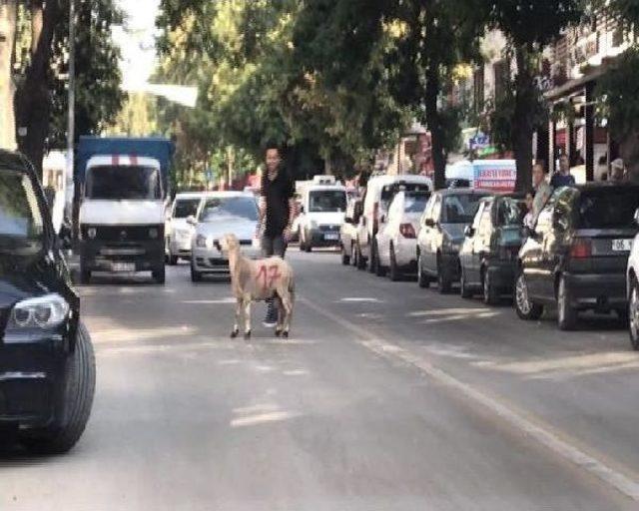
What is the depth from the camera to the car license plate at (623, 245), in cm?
1898.4
